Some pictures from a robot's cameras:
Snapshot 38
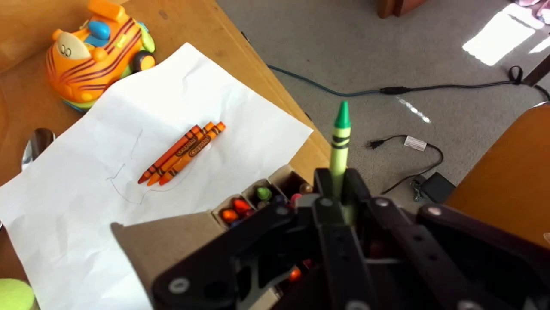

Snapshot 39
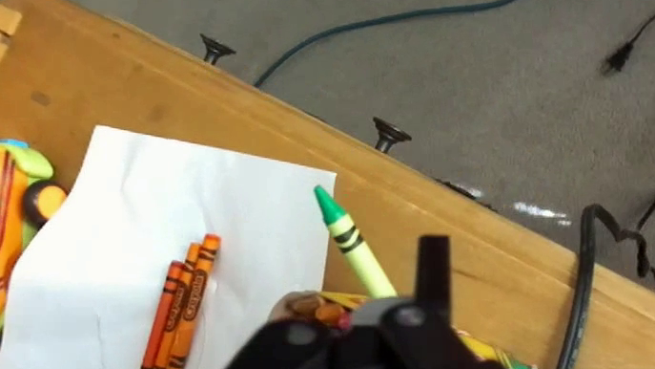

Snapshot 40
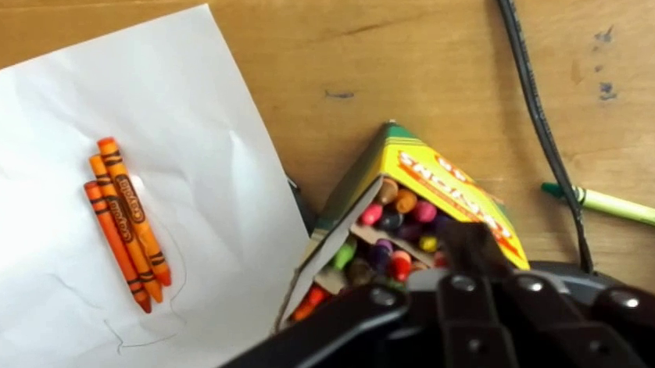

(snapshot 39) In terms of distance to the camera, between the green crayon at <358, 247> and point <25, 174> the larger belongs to point <25, 174>.
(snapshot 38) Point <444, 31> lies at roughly 1221mm from the camera.
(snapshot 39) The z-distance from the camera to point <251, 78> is 1422mm.
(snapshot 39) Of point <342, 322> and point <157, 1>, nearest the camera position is point <342, 322>.
